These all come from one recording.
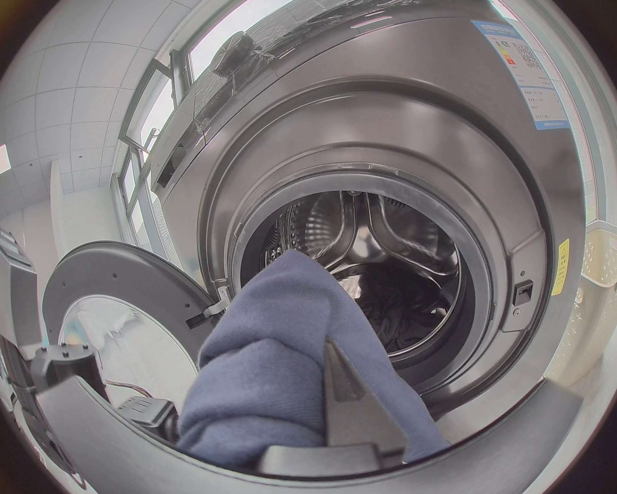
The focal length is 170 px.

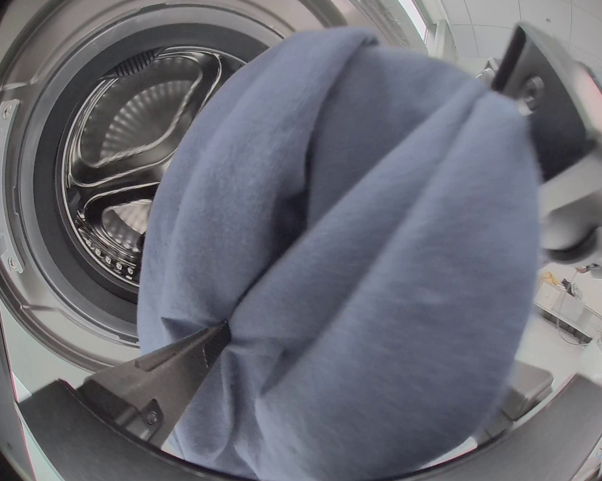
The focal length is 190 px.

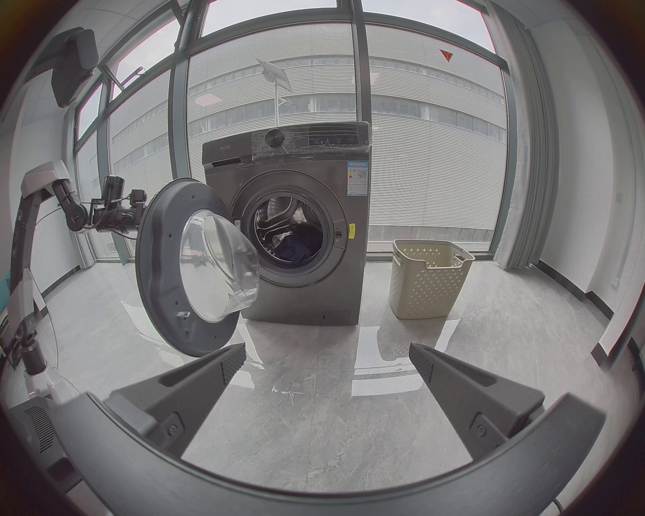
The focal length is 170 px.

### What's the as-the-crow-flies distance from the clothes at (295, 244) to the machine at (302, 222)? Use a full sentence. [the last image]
Measured in 3D, the distance from the clothes at (295, 244) to the machine at (302, 222) is 94 mm.

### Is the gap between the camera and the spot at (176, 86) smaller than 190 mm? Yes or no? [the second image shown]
No

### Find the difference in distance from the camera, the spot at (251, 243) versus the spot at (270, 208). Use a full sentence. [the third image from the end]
The extra depth of the spot at (251, 243) over the spot at (270, 208) is 38 mm.

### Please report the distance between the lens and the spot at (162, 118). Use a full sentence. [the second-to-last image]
The spot at (162, 118) sits 272 mm from the camera.

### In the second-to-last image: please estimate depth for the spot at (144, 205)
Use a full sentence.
Relative to the camera, the spot at (144, 205) sits at a depth of 338 mm.

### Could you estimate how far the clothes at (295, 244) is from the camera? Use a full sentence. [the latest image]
The clothes at (295, 244) lie at roughly 686 mm from the camera.

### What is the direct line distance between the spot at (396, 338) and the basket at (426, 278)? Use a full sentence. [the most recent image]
distance from the spot at (396, 338) to the basket at (426, 278) is roughly 303 mm

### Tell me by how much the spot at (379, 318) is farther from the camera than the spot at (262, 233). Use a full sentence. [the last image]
The front-to-back separation from the spot at (262, 233) back to the spot at (379, 318) is 193 mm.

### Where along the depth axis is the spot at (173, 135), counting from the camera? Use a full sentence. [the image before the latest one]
The depth at the spot at (173, 135) is 295 mm.

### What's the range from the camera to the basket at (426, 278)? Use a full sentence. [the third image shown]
The picture puts the basket at (426, 278) at a depth of 699 mm.

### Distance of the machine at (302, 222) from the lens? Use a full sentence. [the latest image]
In camera coordinates, the machine at (302, 222) has a depth of 641 mm.

